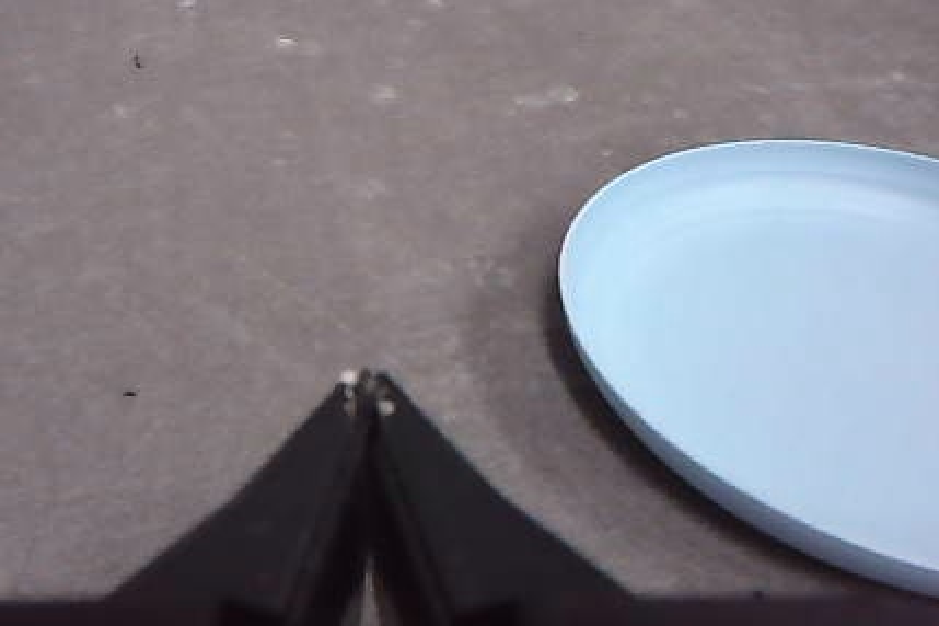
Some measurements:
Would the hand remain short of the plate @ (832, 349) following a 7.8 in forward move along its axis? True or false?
false
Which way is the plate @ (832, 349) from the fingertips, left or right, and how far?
right by 5.7 in
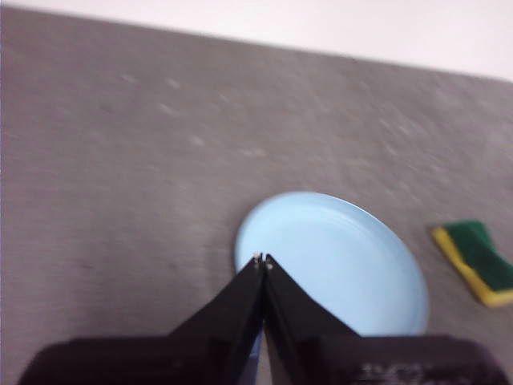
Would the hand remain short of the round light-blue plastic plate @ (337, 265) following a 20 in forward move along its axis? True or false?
false
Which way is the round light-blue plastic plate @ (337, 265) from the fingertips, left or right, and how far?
right by 3.2 in
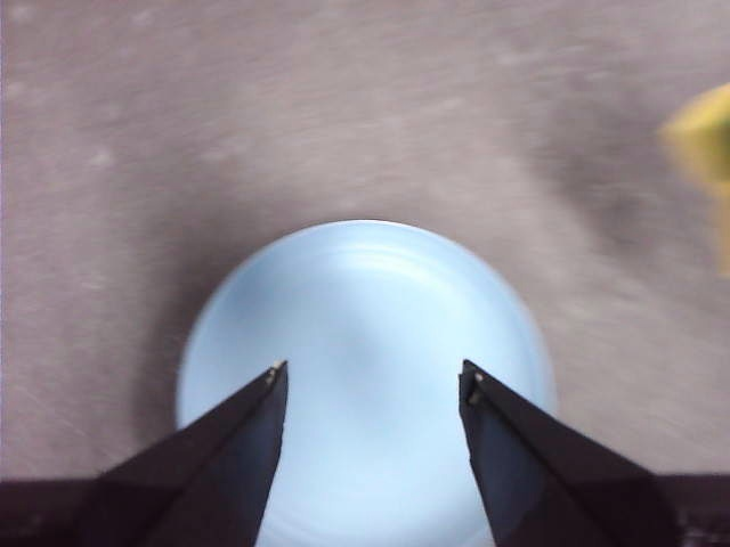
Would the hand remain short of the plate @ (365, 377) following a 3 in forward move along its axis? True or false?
true
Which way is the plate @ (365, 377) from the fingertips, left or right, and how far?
left by 0.2 in
